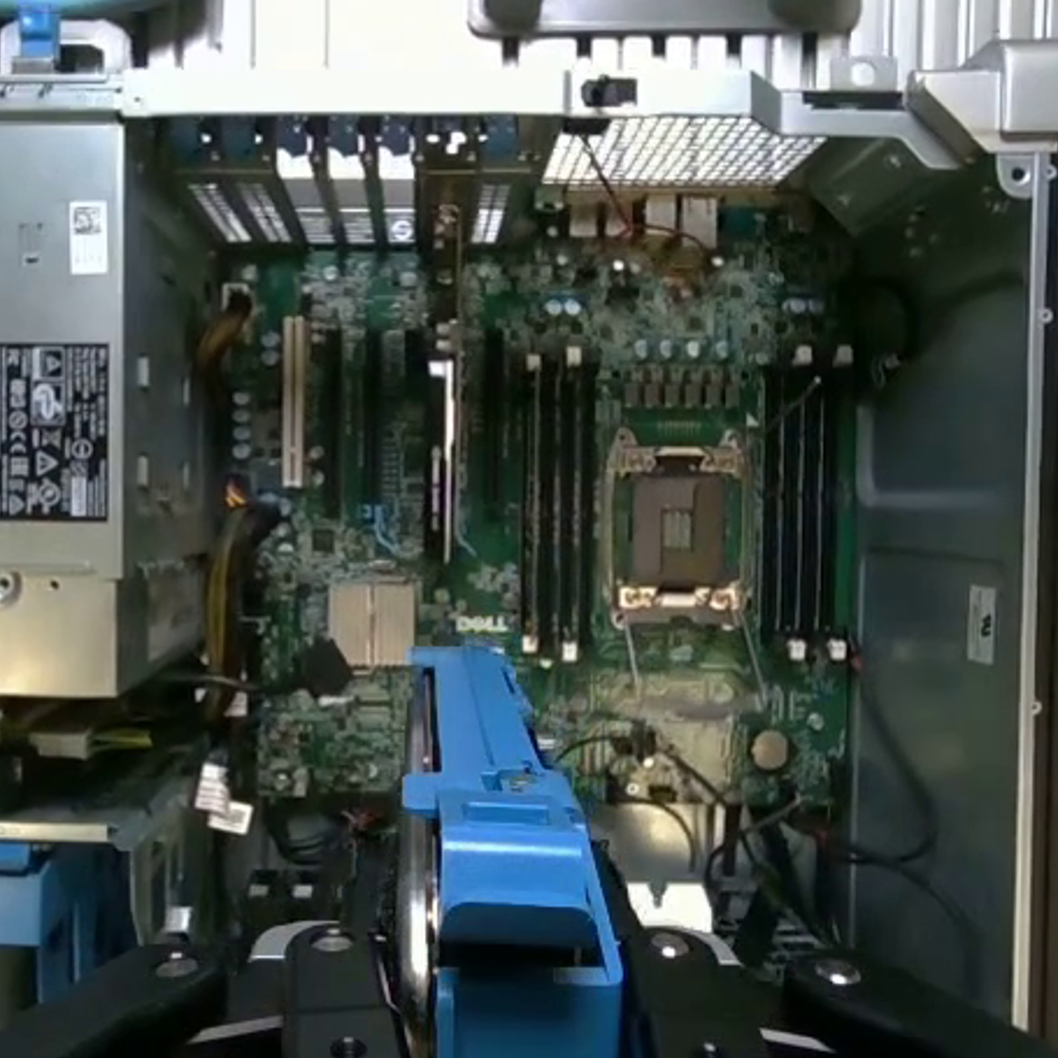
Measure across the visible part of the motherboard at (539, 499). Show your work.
Physical size ≈ 31.6 cm
Edge pixels: (231, 499), (852, 499)
Size in pixels = 852 - 231 = 621 px
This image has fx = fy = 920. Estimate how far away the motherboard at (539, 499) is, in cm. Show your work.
Depth = focal length · physical size / size in pixels = 920 · 31.6 / 621 = 46.8 cm
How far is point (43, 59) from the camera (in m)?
0.332
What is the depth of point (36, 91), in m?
0.325
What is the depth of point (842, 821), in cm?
47.3
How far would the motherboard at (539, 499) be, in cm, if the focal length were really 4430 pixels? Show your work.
Depth = focal length · physical size / size in pixels = 4430 · 31.6 / 621 = 225.4 cm
